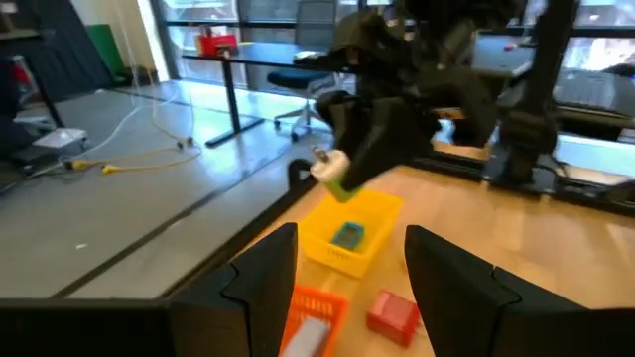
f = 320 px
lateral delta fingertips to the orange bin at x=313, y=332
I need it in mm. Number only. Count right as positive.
-18
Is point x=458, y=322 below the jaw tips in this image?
yes
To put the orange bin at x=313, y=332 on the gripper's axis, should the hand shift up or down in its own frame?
down
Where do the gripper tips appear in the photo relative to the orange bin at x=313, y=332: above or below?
above
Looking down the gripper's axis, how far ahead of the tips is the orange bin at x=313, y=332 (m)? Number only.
0.164
